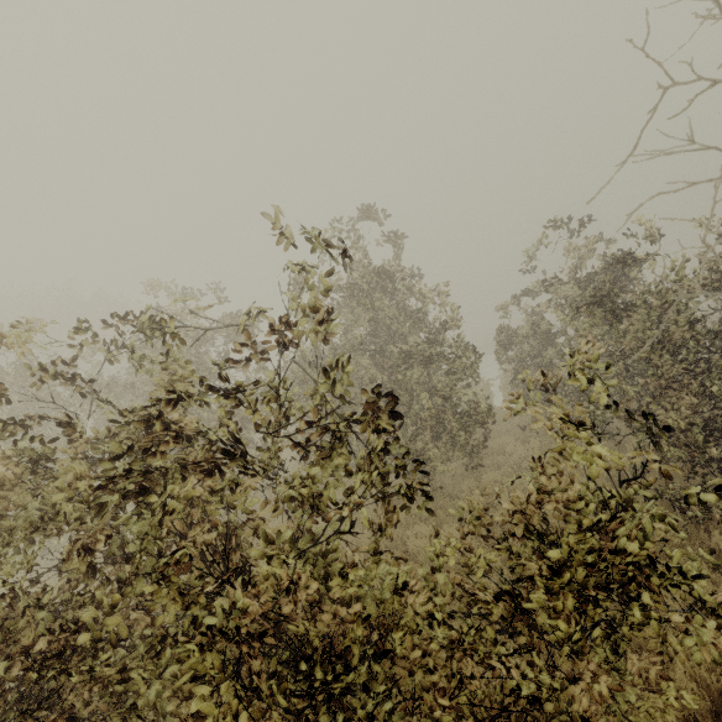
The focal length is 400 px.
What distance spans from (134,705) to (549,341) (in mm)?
10338

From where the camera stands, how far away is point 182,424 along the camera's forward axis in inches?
119

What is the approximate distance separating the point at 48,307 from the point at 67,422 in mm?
33346

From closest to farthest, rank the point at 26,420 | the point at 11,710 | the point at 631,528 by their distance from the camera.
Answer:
1. the point at 631,528
2. the point at 11,710
3. the point at 26,420

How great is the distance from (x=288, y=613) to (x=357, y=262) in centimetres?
793

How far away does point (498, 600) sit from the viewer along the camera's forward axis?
1770 millimetres

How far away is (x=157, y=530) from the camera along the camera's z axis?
2.36 meters

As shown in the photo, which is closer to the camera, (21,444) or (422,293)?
(21,444)

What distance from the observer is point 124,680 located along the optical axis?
8.13 feet

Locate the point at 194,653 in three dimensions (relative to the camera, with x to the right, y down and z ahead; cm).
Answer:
(-62, 110, 150)

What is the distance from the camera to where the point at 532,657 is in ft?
7.24

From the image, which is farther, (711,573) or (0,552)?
(711,573)

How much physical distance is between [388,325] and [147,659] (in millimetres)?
7958

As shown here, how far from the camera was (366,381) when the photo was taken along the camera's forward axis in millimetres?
9537

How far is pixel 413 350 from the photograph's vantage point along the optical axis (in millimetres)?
8470

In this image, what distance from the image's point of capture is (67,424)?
3.00 metres

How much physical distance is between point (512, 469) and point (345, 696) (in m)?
9.55

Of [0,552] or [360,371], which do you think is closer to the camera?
[0,552]

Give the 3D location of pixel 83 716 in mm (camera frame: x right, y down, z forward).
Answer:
(-1644, 2107, 2362)

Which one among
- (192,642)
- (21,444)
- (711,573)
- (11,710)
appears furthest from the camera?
(711,573)

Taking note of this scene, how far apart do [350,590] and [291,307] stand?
1593mm

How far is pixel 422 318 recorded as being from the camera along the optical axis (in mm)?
9088
